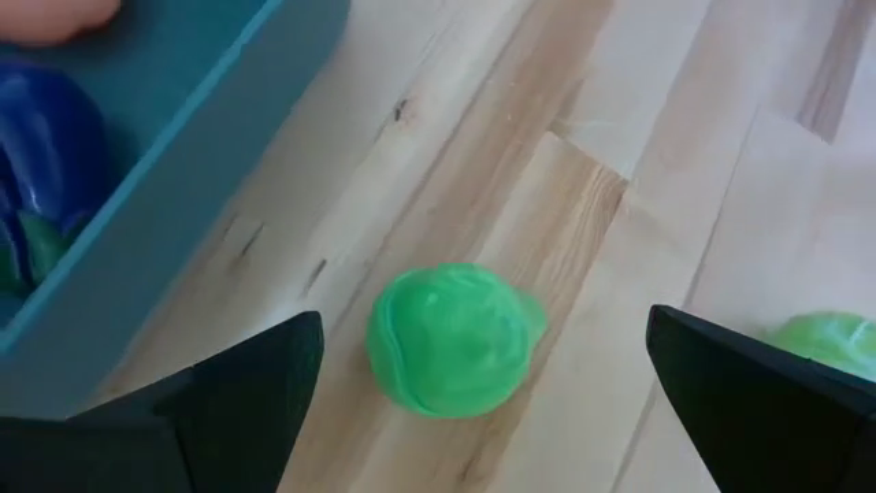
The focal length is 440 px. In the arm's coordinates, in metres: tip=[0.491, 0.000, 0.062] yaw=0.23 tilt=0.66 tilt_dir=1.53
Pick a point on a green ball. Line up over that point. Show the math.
Green ball: at (457, 326)
Spot straight below the gripper: (458, 338)
Gap right in the image ≈ 0.000 m
Gap up in the image ≈ 0.003 m
Image right, in the arm's axes = (cos(yaw), sin(yaw)) = (cos(0.23), sin(0.23)) = (0.974, 0.228)
Image up, in the arm's axes = (-sin(yaw), cos(yaw)) = (-0.228, 0.974)
Move = gap right · image right + gap up · image up = 0.000 · (0.974, 0.228) + 0.003 · (-0.228, 0.974) = (-0.001, 0.003) m
Target = tip + move = (0.491, 0.000) + (-0.001, 0.003) = (0.490, 0.003) m
Distance to move = √((-0.001)² + 0.003²) = 0.003 m
Lined up before the move (within 0.02 m)? 0.003 < 0.02, so yes
